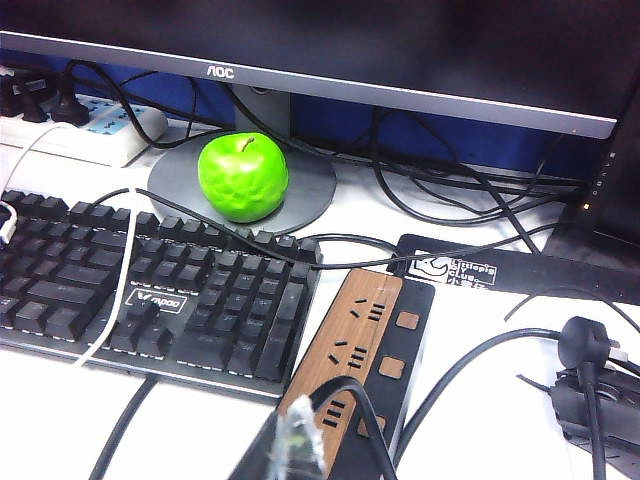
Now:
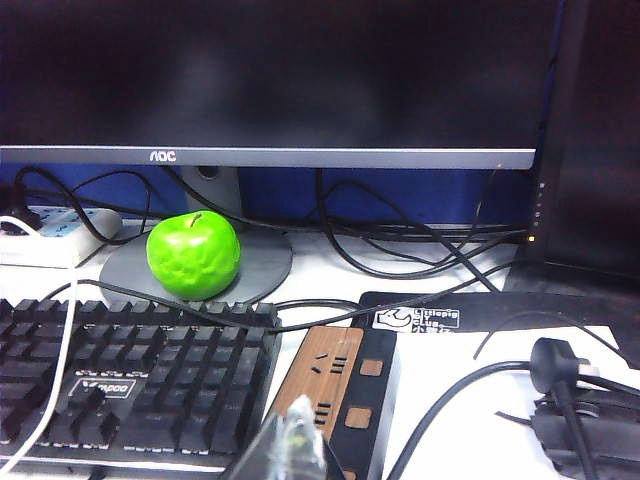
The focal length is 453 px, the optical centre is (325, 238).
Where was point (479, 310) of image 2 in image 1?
[517, 270]
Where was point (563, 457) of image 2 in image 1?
[575, 430]
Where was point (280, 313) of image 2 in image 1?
[321, 246]
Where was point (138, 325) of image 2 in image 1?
[189, 244]
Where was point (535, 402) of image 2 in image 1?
[557, 373]
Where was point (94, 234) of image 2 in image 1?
[141, 135]
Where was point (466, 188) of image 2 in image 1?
[525, 135]
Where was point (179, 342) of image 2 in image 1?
[228, 268]
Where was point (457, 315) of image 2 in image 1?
[494, 272]
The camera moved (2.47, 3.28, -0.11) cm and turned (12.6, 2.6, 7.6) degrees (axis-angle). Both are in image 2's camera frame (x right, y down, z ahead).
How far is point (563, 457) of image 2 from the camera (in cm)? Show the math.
Same point in image 1: (575, 430)
Lens distortion: small
Without the rotation = (575, 430) rotated by (-12.6, -2.6, -7.6) degrees = (609, 515)
Shift in y = 515 - 457 = 58 px
Pixels from centre = 515 - 238 = 277 px
Depth = (focal length * move down - pixels from centre * move ahead) / shift = (453 * 3.28 - 277 * (-0.11)) / 58 = (1485.84 - (-30.47)) / 58 = 1516.31 / 58 = 26.1 cm
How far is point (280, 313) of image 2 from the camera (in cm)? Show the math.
Same point in image 1: (321, 246)
Lens distortion: small
Without the rotation = (321, 246) rotated by (-12.6, -2.6, -7.6) degrees = (308, 349)
Shift in y = 349 - 313 = 36 px
Pixels from centre = 349 - 238 = 111 px
Depth = (focal length * move down - pixels from centre * move ahead) / shift = (453 * 3.28 - 111 * (-0.11)) / 36 = (1485.84 - (-12.21)) / 36 = 1498.05 / 36 = 41.6 cm
